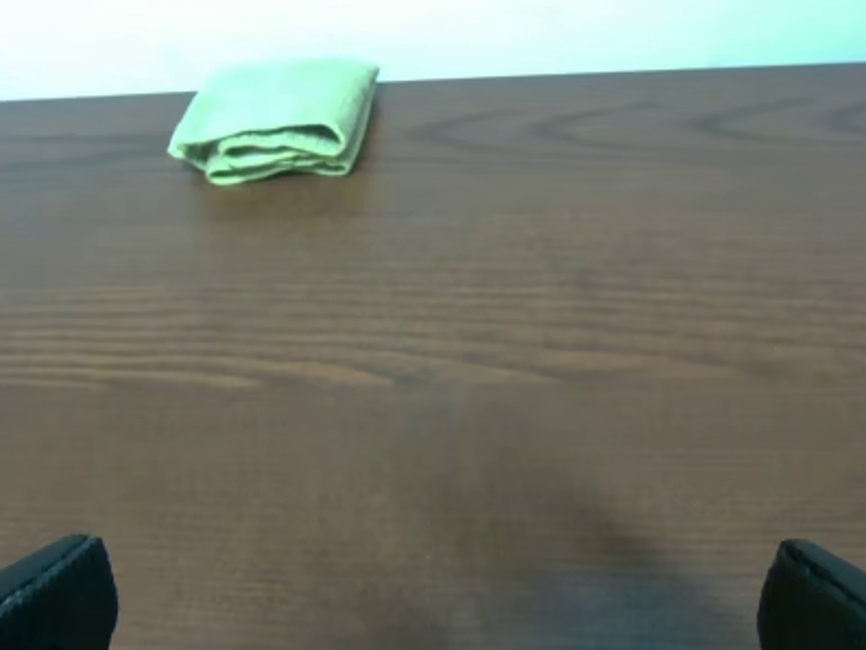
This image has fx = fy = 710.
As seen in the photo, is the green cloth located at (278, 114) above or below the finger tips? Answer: Above
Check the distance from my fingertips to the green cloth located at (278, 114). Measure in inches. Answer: Approximately 16.3 inches
